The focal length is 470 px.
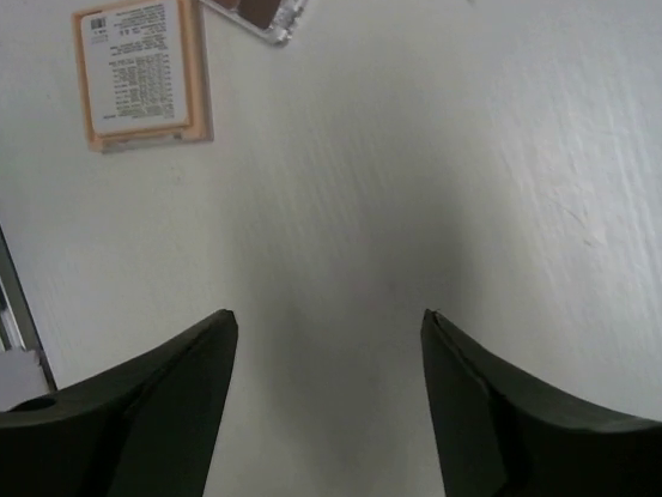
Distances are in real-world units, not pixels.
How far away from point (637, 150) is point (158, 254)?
0.230m

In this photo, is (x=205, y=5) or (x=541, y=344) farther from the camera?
(x=205, y=5)

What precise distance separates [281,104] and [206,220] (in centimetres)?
7.0

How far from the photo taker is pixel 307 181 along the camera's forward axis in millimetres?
224

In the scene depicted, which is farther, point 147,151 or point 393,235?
point 147,151

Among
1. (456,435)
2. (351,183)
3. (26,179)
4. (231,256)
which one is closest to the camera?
(456,435)

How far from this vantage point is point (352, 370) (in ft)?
0.744

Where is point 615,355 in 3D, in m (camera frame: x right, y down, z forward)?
(0.118, 0.044, 0.186)

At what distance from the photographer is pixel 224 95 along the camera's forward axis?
0.234 m

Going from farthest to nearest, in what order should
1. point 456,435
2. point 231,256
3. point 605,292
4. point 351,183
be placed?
point 231,256
point 351,183
point 605,292
point 456,435

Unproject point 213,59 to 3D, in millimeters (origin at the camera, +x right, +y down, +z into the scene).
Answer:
(-57, -92, 233)

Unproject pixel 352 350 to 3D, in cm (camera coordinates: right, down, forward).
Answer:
(1.1, 4.9, 22.6)

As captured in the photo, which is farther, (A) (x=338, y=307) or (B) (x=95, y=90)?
(B) (x=95, y=90)

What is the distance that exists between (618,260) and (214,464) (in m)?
0.229

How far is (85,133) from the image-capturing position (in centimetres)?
25.1

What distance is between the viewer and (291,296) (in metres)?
0.233

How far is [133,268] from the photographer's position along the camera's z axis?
0.265 m

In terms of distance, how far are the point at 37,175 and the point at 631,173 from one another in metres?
0.306

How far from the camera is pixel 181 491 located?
0.332ft

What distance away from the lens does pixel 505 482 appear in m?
0.071

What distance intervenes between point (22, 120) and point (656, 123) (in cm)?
32.2

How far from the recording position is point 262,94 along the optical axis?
0.744 ft

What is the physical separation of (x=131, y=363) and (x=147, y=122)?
0.172m
